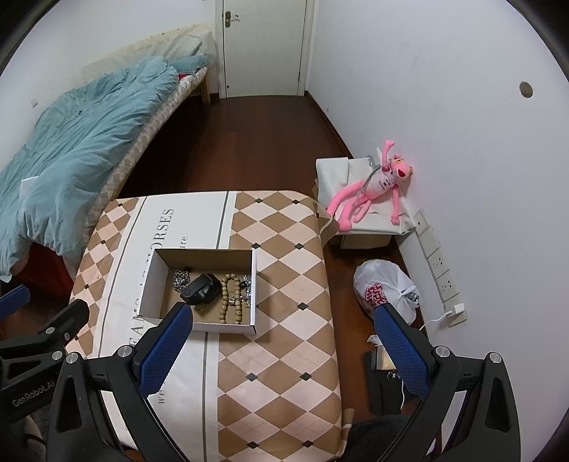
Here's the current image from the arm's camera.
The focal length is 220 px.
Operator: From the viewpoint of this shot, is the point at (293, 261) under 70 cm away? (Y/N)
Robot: Y
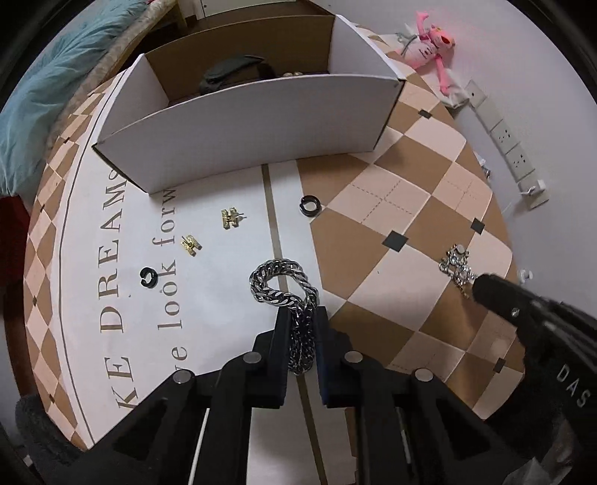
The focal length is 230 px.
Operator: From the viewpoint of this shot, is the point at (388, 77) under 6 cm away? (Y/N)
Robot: N
